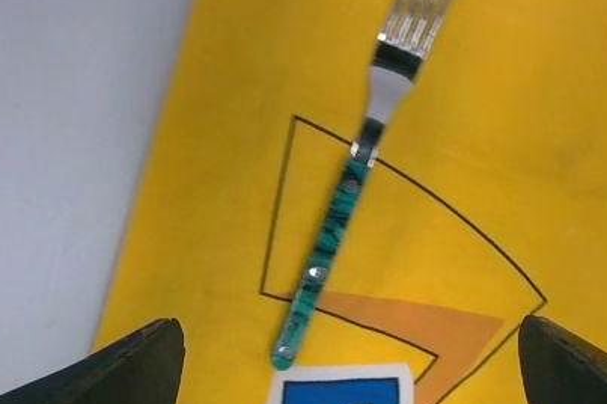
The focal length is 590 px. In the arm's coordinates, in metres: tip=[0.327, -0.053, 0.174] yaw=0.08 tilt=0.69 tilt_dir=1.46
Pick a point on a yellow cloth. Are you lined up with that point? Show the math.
Yellow cloth: at (579, 121)
Where the gripper would land if lowered straight down: (304, 237)
Error right in the picture ≈ 0.142 m
Error up in the picture ≈ 0.058 m
Picture right, in the arm's axes = (cos(yaw), sin(yaw)) = (cos(0.08), sin(0.08)) = (0.997, 0.080)
Picture up, in the arm's axes = (-sin(yaw), cos(yaw)) = (-0.080, 0.997)
Move = error right × picture right + error up × picture up = 0.142 × (0.997, 0.080) + 0.058 × (-0.080, 0.997) = (0.137, 0.069) m
Goal = tip + move = (0.327, -0.053) + (0.137, 0.069) = (0.464, 0.016) m
Distance to move = √(0.137² + 0.069²) = 0.153 m
Lined up (within 0.02 m)? 0.153 ≥ 0.02, so no
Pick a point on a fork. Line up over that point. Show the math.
Fork: at (353, 181)
Where the gripper would land if lowered straight down: (304, 237)
Error right in the picture ≈ 0.023 m
Error up in the picture ≈ 0.028 m
Picture right, in the arm's axes = (cos(yaw), sin(yaw)) = (cos(0.08), sin(0.08)) = (0.997, 0.080)
Picture up, in the arm's axes = (-sin(yaw), cos(yaw)) = (-0.080, 0.997)
Move = error right × picture right + error up × picture up = 0.023 × (0.997, 0.080) + 0.028 × (-0.080, 0.997) = (0.021, 0.030) m
Goal = tip + move = (0.327, -0.053) + (0.021, 0.030) = (0.348, -0.023) m
Distance to move = √(0.021² + 0.030²) = 0.037 m
Lined up before moving (within 0.02 m)? 0.037 ≥ 0.02, so no
